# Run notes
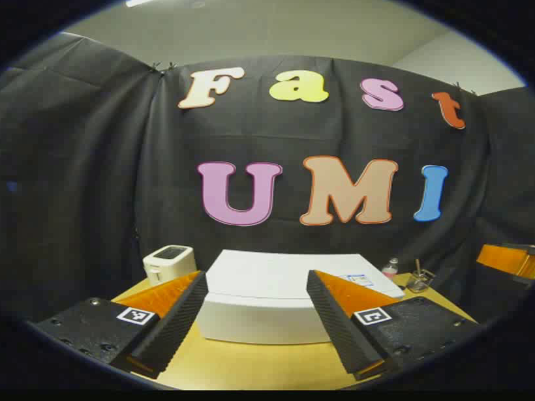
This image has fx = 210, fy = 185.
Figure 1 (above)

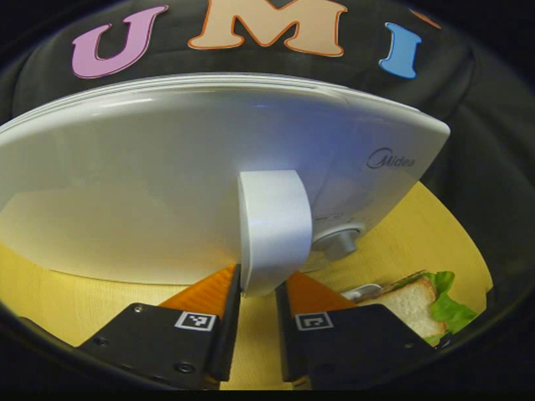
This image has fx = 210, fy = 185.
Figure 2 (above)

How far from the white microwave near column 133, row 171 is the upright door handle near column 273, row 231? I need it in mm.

62 mm

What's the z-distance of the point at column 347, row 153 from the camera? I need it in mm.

82 mm

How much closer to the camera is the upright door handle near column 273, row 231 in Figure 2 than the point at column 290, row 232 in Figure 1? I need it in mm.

654 mm

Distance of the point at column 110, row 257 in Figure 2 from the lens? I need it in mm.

127 mm

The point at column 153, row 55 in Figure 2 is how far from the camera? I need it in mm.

307 mm

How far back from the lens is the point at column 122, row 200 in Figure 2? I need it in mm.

82 mm

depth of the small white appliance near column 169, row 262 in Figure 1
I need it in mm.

613 mm

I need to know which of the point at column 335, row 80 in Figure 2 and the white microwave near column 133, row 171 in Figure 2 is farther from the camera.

The point at column 335, row 80 in Figure 2

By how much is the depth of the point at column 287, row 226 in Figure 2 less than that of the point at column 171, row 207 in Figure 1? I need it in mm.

713 mm

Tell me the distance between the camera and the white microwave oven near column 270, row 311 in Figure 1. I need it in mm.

324 mm

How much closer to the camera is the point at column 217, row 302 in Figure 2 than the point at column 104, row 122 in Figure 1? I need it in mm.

489 mm

